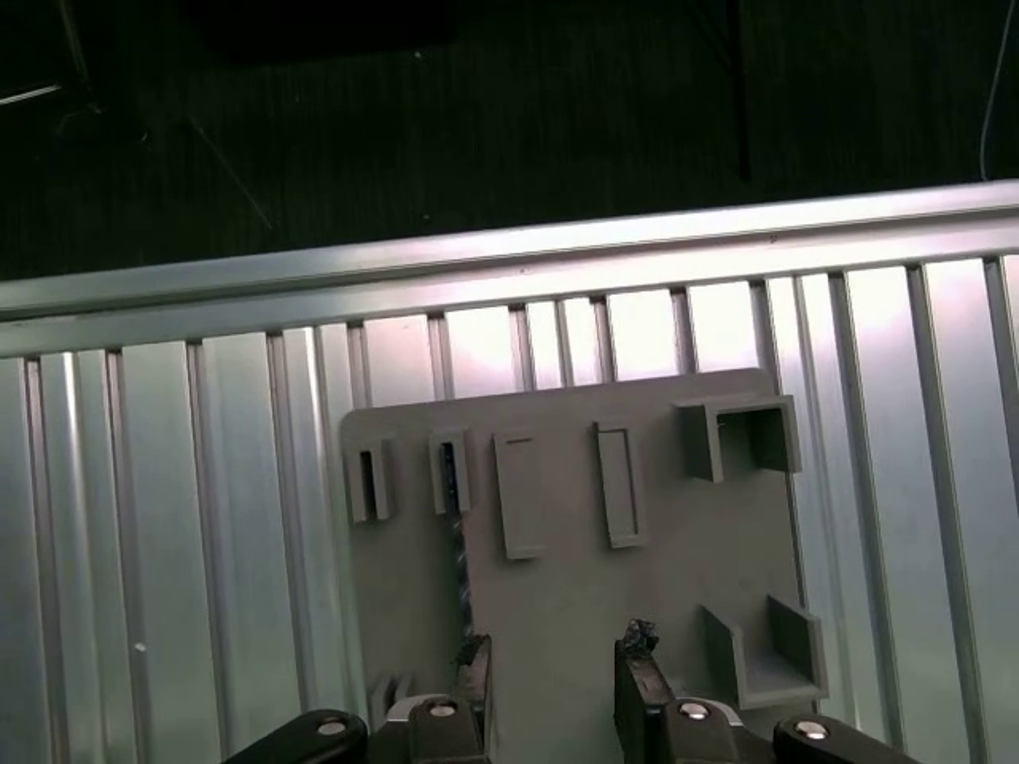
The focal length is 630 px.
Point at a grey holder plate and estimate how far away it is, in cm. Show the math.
Location: (621, 502)
Opposite edges: (359, 599), (793, 553)
Size in pixels = √((793 − 359)² + (599 − 553)²) = 436 px
Real size ≈ 20.7 cm
Depth = focal length × real size ÷ size in pixels = 630 × 20.7 ÷ 436 = 29.9 cm
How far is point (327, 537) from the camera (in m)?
0.302
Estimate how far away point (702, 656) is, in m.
0.296
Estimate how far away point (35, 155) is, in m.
1.093
